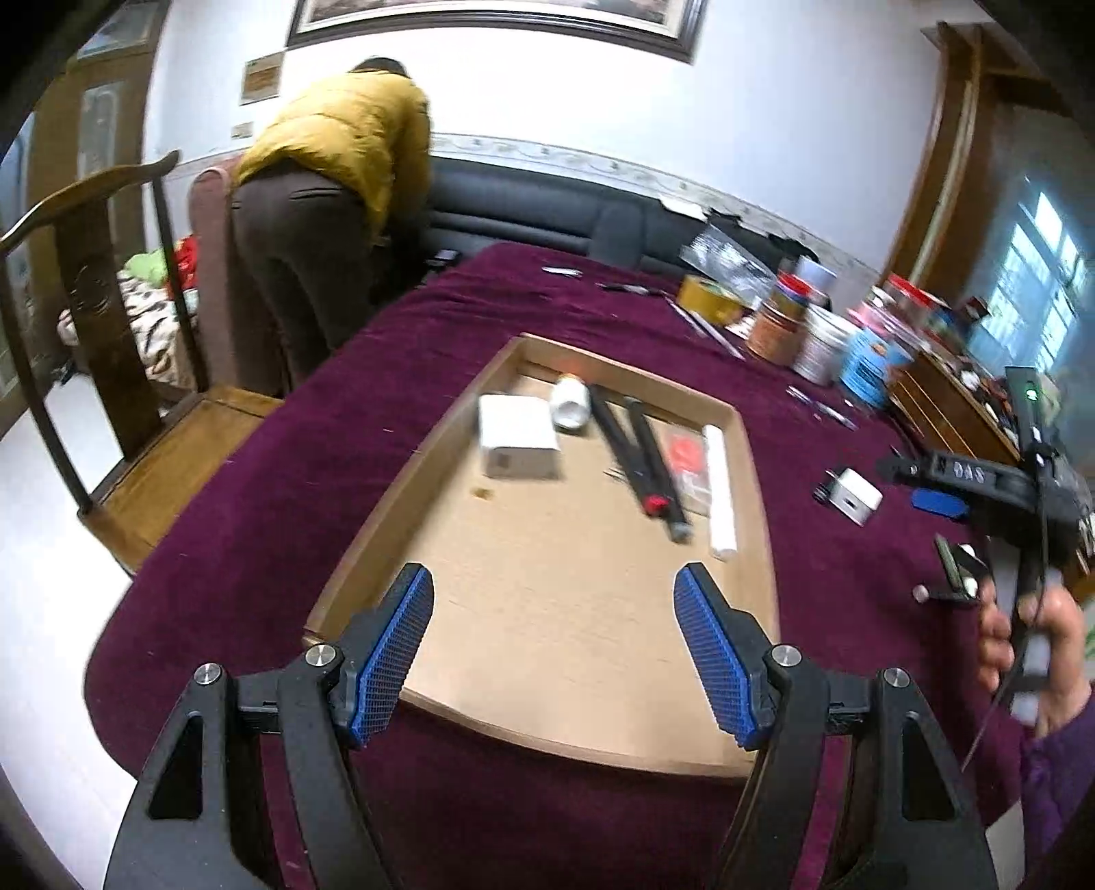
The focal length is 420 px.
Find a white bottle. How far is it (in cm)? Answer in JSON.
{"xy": [571, 404], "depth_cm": 30.5}
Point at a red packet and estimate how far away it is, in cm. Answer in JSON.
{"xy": [684, 456], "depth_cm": 31.7}
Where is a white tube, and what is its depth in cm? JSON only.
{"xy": [719, 489], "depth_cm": 29.2}
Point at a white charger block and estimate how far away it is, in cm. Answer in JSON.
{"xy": [517, 437], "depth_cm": 26.2}
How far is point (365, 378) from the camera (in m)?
0.313
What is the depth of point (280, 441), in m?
0.244
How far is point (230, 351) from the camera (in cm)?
97.9
